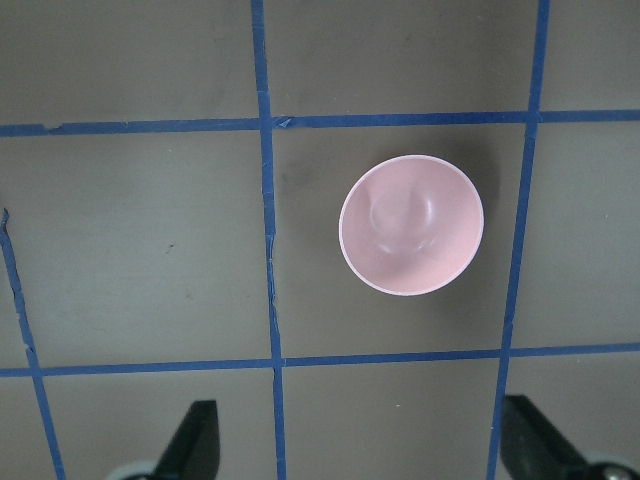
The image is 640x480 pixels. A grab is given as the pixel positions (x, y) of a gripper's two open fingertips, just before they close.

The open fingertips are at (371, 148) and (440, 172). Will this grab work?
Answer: No

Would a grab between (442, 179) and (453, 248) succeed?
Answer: No

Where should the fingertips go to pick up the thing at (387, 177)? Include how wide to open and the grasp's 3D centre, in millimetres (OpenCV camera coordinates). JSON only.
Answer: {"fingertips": [[410, 214], [469, 166]], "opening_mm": 63, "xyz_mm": [102, -44, 400]}

